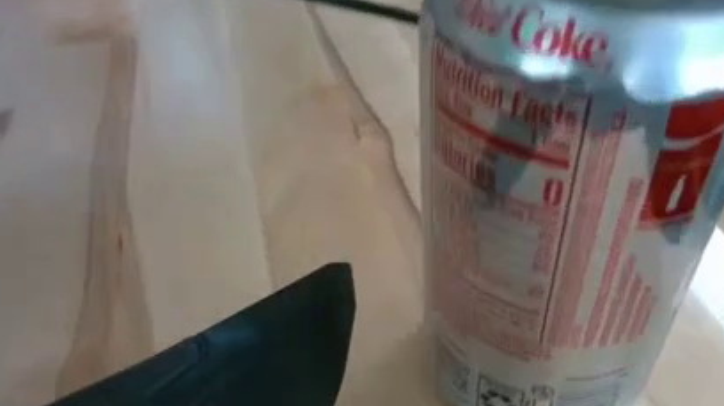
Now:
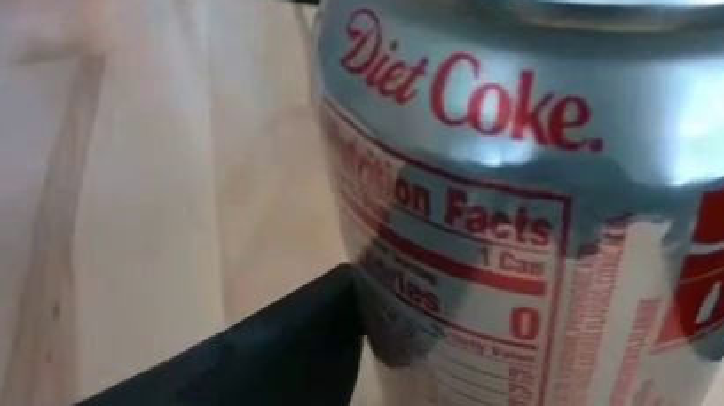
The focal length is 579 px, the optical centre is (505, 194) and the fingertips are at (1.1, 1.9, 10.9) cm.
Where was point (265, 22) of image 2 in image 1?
[281, 16]
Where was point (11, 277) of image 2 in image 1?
[77, 217]
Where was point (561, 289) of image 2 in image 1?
[579, 165]
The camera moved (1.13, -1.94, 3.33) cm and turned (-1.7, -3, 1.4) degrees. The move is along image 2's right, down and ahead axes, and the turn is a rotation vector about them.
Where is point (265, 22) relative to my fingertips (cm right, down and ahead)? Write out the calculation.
In image 1: (281, 16)
Lens distortion: small
Corrected for the turn = (281, 16) rotated by (1.7, 3, -1.4) degrees = (309, 6)
Shift in x = 309 − 265 = 44 px
Pixels from centre = 309 − 505 = -196 px
Depth = (focal length × move right − pixels from centre × move ahead) ÷ shift = (579 × 1.13 − (-196) × 3.33) ÷ 44 = (654.27 − (-652.68)) ÷ 44 = 1306.95 ÷ 44 = 29.7 cm
Right of the camera ≈ -12.5 cm
Down from the camera ≈ -8.9 cm
Offset = (right, down, depth) − fingertips = (-12.5, -8.9, 29.7) − (1.1, 1.9, 10.9) = (-13.6, -10.8, 18.8) cm
Between the fingers? no
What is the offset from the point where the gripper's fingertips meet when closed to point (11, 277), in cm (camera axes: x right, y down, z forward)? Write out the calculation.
In image 1: (77, 217)
Lens distortion: small
Corrected for the turn = (77, 217) rotated by (1.7, 3, -1.4) degrees = (123, 209)
Shift in x = 123 − 11 = 112 px
Pixels from centre = 123 − 505 = -382 px
Depth = (focal length × move right − pixels from centre × move ahead) ÷ shift = (579 × 1.13 − (-382) × 3.33) ÷ 112 = (654.27 − (-1272.06)) ÷ 112 = 1926.33 ÷ 112 = 17.2 cm
Right of the camera ≈ -14.9 cm
Down from the camera ≈ 2.5 cm
Offset = (right, down, depth) − fingertips = (-14.9, 2.5, 17.2) − (1.1, 1.9, 10.9) = (-16.0, 0.6, 6.3) cm
Between the fingers? no
